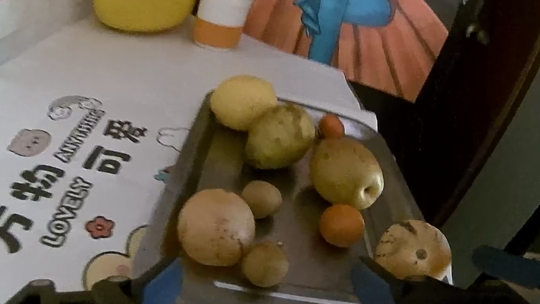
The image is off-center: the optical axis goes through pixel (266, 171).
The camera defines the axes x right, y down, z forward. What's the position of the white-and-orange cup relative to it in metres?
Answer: (-0.061, -0.260, 0.483)
